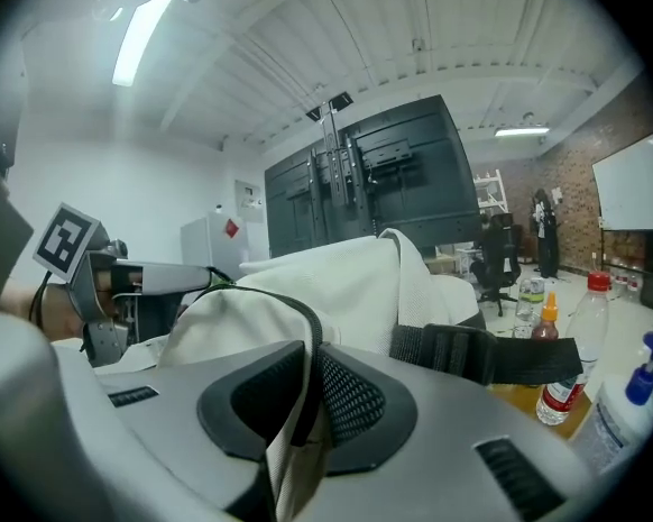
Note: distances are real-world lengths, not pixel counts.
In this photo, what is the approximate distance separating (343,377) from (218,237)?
1.72 m

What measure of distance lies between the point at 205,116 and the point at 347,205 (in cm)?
240.0

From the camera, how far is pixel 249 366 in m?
0.07

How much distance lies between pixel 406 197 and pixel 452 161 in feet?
0.85

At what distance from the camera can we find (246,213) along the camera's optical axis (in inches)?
86.81

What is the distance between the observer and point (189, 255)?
1456 millimetres

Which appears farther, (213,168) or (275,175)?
(213,168)

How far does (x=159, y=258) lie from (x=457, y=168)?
245.1 centimetres

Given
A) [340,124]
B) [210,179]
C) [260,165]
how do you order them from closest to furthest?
1. [210,179]
2. [340,124]
3. [260,165]

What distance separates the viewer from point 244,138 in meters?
2.14

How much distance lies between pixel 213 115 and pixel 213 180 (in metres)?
0.90

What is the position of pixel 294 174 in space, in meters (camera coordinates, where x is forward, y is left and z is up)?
(0.990, 0.199, 0.551)

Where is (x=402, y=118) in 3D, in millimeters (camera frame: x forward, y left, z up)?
(635, -380, 679)

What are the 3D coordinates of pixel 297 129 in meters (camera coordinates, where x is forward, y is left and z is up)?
(2.139, 0.405, 1.992)

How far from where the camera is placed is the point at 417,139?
2.015 feet

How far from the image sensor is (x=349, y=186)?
728 mm

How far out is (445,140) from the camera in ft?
1.84

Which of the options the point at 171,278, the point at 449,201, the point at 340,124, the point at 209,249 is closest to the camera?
the point at 171,278

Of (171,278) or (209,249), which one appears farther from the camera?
(209,249)

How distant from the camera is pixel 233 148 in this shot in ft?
6.72

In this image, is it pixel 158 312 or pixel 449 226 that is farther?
pixel 449 226

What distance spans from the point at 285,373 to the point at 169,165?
2571mm

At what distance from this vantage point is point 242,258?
1.71 meters
